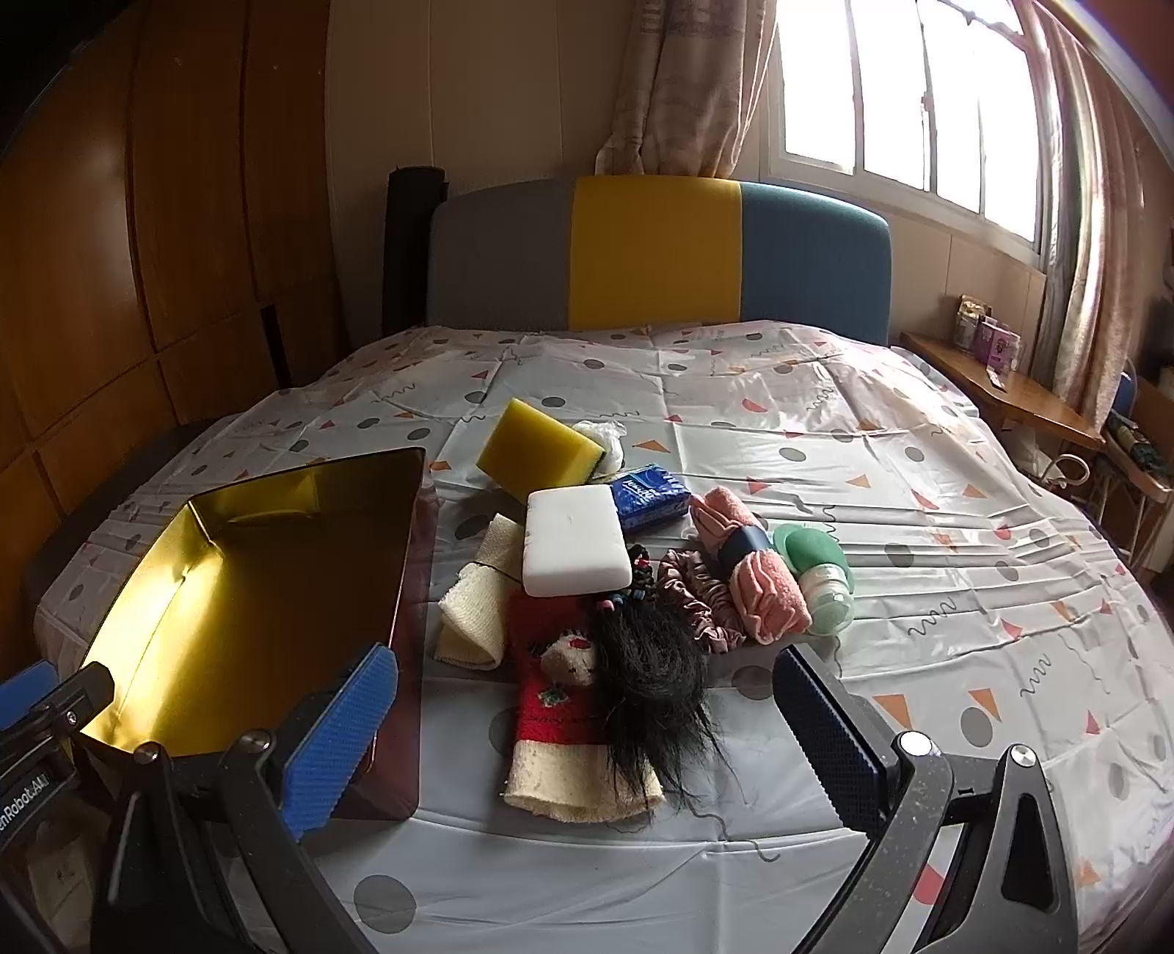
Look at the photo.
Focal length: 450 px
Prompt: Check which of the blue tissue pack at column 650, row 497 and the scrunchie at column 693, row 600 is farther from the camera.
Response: blue tissue pack

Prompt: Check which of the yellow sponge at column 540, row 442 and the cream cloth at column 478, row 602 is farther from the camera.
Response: yellow sponge

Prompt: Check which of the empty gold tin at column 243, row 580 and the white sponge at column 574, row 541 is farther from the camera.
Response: empty gold tin

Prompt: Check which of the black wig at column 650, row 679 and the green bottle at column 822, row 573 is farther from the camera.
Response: green bottle

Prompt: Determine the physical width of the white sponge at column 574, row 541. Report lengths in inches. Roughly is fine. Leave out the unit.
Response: 2

